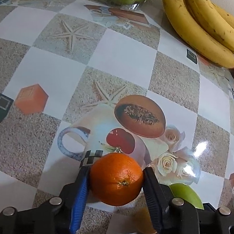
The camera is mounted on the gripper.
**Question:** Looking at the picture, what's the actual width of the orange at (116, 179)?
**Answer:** Approx. 36 millimeters.

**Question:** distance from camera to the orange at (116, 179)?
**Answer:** Approx. 99 millimeters.

